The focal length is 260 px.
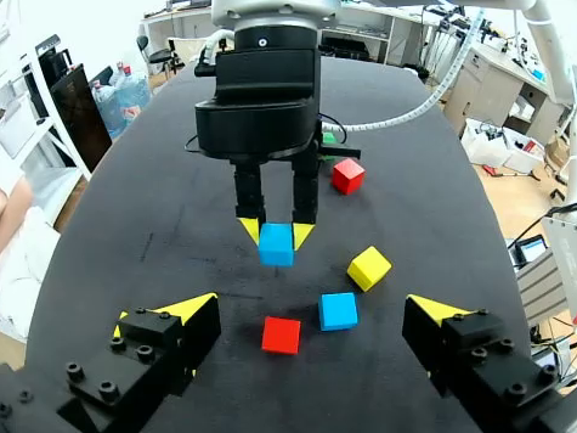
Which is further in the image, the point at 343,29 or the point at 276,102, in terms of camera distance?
the point at 343,29

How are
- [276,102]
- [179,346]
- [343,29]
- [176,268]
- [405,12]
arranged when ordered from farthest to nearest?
[343,29], [405,12], [176,268], [276,102], [179,346]

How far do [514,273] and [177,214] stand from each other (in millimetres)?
477

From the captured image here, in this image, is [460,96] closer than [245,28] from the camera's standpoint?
No

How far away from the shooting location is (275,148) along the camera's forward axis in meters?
0.128

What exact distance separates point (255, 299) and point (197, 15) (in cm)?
341.3

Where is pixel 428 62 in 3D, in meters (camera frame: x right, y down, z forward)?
(1.490, -1.673, 2.103)

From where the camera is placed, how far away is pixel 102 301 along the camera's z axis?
9.35 inches

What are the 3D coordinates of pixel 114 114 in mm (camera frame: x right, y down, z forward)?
(-1395, -769, 1561)

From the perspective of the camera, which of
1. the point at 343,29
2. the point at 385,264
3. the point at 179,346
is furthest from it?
the point at 343,29

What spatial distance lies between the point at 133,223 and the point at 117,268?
68 mm

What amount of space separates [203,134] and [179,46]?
5.479 ft

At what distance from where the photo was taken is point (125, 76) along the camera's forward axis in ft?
4.948

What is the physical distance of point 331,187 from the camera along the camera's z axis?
34.1 centimetres

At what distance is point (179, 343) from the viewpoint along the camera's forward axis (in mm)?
74

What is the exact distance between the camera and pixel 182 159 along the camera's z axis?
375 millimetres

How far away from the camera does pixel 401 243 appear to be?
11.42 inches

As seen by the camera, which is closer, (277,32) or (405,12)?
(277,32)

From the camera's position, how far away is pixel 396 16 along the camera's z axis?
5.863 ft

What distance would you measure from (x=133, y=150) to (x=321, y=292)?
399 millimetres

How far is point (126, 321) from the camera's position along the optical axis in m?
0.068

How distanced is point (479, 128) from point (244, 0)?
81.13 inches

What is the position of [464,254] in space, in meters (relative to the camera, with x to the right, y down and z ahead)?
(0.230, 0.054, 0.277)
